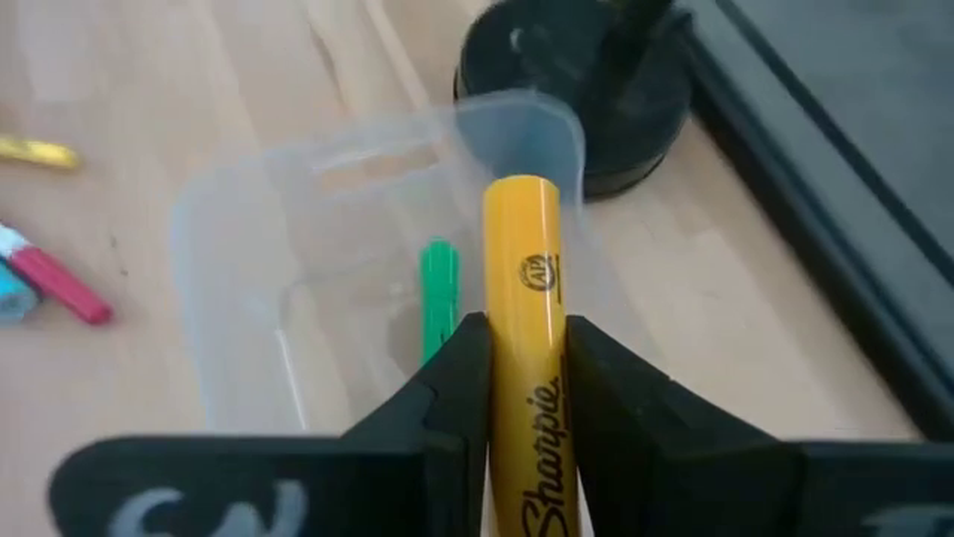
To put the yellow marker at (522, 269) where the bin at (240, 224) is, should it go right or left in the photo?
Left
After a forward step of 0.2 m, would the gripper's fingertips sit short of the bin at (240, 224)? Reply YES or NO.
NO
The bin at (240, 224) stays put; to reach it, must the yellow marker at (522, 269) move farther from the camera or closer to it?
Farther
